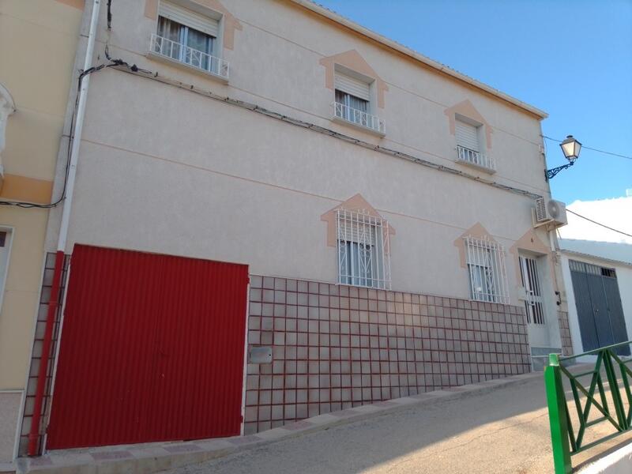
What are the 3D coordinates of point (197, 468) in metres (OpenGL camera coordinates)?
(-1.18, -2.29, -4.75)

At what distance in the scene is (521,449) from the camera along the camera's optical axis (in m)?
4.41

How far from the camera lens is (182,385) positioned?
5.58 meters

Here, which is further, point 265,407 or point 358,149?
point 358,149

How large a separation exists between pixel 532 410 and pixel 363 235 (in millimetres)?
3422

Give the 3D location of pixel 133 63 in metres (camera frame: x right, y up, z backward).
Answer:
(-2.39, 2.28, -6.28)

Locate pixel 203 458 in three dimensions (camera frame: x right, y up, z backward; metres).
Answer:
(-1.16, -2.29, -4.94)

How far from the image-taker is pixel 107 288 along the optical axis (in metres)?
5.37

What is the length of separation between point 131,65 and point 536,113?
9308 mm

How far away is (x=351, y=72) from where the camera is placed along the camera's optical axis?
852 centimetres

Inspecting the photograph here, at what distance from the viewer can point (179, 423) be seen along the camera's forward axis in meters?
5.47

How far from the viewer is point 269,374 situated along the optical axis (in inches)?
240

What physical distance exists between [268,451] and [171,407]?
1271 millimetres

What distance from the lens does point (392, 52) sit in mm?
9156

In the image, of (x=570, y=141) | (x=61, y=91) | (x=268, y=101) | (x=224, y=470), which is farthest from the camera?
(x=570, y=141)

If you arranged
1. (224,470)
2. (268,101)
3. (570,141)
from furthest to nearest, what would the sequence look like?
1. (570,141)
2. (268,101)
3. (224,470)

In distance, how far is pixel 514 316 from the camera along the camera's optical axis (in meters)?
9.16

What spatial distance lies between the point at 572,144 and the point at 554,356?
314 inches

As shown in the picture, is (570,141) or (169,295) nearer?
(169,295)

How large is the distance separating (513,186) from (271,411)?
729 centimetres

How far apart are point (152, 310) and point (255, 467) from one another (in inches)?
84.4

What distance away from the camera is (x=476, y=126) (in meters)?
10.4
